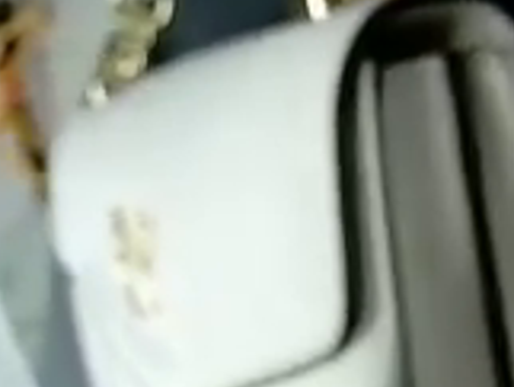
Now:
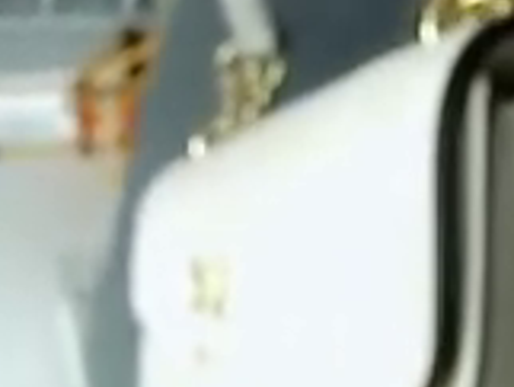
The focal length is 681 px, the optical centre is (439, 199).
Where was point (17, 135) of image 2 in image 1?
out of view
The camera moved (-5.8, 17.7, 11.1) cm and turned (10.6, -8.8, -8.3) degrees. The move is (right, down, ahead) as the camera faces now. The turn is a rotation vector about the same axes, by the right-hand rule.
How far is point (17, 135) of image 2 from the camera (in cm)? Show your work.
In image 1: out of view, so can't triangulate
Estimated depth ≈ 287.9 cm
